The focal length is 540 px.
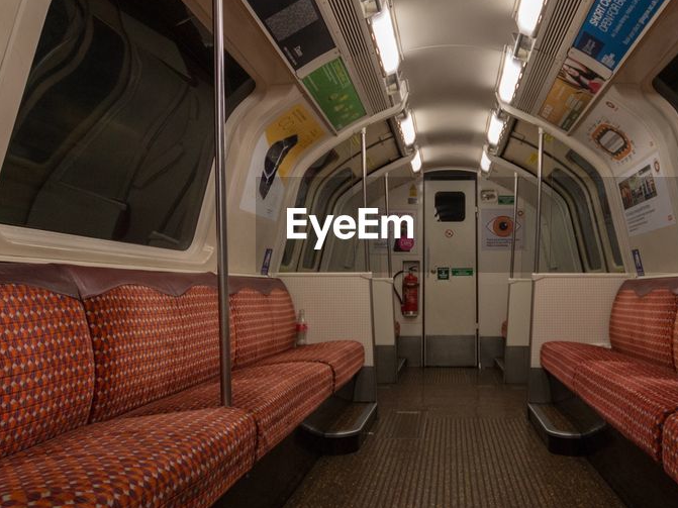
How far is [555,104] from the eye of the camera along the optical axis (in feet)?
15.1

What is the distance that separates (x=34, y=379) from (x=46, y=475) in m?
0.55

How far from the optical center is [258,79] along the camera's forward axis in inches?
171

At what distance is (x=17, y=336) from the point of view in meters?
1.90

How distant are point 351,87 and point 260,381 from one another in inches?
114

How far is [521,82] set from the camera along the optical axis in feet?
15.0

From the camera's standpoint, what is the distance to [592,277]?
4431 millimetres

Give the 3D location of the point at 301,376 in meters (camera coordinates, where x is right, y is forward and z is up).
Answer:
(-0.16, 3.02, -0.65)

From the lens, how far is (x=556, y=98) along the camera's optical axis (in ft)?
14.8

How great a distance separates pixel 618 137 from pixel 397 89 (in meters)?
2.16

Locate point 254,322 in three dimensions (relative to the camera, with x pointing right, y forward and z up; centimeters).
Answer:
(-53, 392, -46)

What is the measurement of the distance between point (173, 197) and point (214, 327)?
1055 mm

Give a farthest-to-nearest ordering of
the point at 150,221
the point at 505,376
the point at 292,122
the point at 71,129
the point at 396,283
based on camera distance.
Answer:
the point at 396,283
the point at 505,376
the point at 292,122
the point at 150,221
the point at 71,129

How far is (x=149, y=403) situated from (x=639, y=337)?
319 cm

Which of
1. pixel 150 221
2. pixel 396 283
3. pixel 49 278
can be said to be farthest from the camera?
pixel 396 283

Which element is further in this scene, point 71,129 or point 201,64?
point 201,64

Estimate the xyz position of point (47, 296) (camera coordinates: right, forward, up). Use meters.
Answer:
(-0.96, 2.12, -0.14)

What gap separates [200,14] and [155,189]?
3.62 feet

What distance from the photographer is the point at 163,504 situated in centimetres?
149

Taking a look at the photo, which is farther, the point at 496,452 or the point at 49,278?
the point at 496,452

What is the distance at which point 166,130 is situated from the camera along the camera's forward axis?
368 centimetres

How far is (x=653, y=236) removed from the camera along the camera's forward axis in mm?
4342

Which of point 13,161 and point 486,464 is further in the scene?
point 486,464
